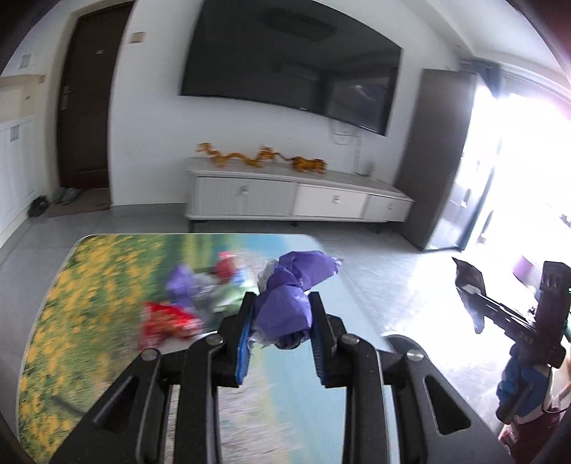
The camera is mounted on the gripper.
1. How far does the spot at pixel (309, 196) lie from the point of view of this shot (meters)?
roughly 1.383 m
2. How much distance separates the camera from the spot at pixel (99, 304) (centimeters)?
roughly 24.5 cm
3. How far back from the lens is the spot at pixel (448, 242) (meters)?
roughly 1.818 m
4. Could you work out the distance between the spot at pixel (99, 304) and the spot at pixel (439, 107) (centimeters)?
roughly 236.5 cm
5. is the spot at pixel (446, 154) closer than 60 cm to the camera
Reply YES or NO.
NO
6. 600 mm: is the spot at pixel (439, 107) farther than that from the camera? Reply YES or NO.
YES
